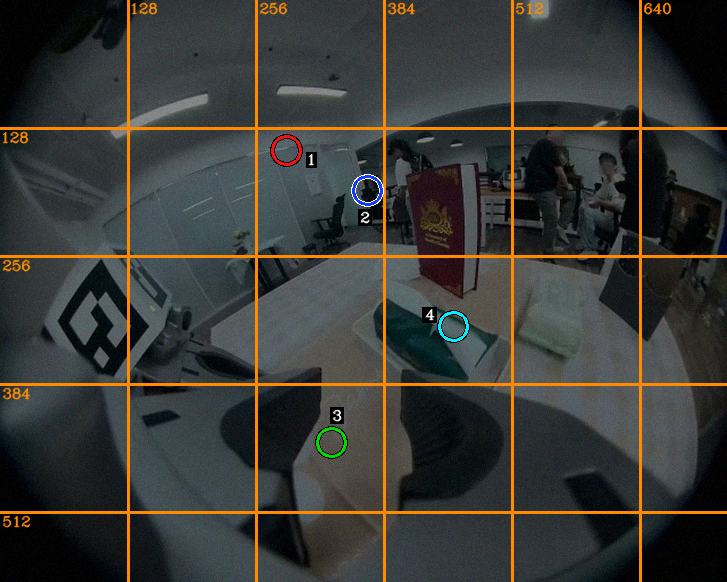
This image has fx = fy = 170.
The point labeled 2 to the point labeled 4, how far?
420.7 cm
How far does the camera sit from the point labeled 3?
18.2 cm
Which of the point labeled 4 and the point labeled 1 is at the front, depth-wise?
the point labeled 4
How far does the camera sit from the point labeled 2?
367.5 cm
